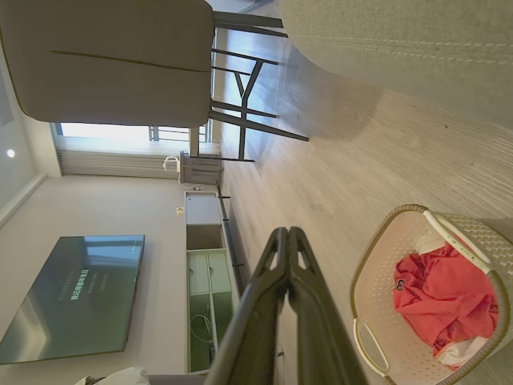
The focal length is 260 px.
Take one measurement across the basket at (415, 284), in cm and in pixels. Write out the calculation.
Actual span ≈ 22.9 cm
Edges: (368, 245), (496, 351)
Span in the image = √((496 − 368)² + (351 − 245)²) = 166 px
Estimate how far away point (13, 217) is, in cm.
254.4
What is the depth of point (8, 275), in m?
2.013
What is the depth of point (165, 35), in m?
0.801
